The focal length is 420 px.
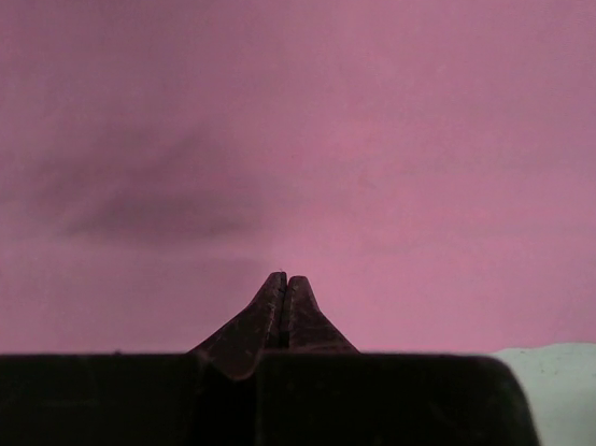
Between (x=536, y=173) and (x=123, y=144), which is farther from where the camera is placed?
(x=536, y=173)

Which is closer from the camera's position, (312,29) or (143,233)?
(312,29)

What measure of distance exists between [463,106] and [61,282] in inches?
7.00

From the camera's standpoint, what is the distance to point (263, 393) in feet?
0.14

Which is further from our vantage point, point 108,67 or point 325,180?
point 325,180

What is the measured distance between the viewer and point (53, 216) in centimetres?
16.5

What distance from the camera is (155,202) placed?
166mm

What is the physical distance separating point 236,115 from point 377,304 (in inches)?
4.32

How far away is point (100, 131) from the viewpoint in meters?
0.15

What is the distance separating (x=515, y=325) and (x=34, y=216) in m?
0.23

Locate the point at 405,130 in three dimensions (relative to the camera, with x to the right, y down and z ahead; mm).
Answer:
(41, -35, 162)

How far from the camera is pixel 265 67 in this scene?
5.79 inches

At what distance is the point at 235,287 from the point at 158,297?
34 mm

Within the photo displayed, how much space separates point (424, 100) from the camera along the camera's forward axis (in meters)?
0.16

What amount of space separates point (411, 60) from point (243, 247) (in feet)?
0.32

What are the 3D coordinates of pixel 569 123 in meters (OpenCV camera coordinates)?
(0.109, -0.040, 0.168)

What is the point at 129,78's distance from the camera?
14.5 centimetres

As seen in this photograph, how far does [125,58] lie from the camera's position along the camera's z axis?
142 millimetres

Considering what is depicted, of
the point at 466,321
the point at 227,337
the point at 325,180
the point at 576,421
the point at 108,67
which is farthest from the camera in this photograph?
the point at 576,421

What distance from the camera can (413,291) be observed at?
0.656 ft

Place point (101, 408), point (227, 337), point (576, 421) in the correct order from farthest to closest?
point (576, 421) → point (227, 337) → point (101, 408)

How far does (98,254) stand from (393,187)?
12.4cm

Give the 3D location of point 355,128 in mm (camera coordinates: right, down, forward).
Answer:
(22, -36, 160)
